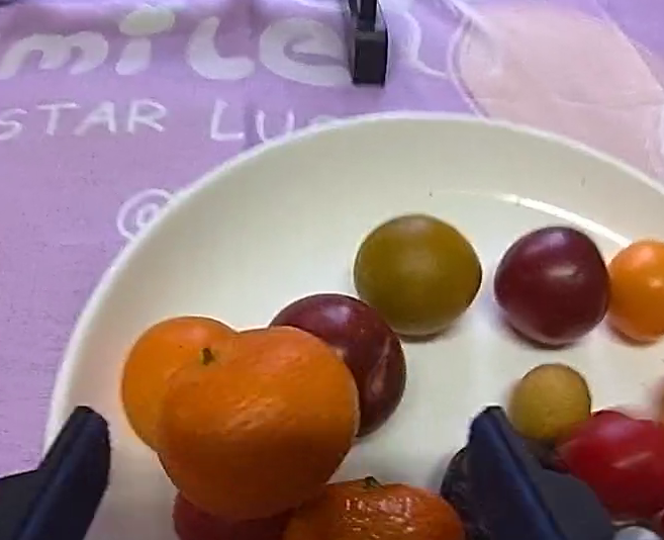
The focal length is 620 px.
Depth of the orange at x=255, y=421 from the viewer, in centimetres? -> approximately 11.8 cm
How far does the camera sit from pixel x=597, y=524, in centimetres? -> approximately 8.3 cm
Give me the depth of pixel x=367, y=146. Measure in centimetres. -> approximately 23.1 cm
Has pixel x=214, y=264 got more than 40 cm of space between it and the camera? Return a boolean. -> false
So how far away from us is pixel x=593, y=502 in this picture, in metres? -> approximately 0.088 m
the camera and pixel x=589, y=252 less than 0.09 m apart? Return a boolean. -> false
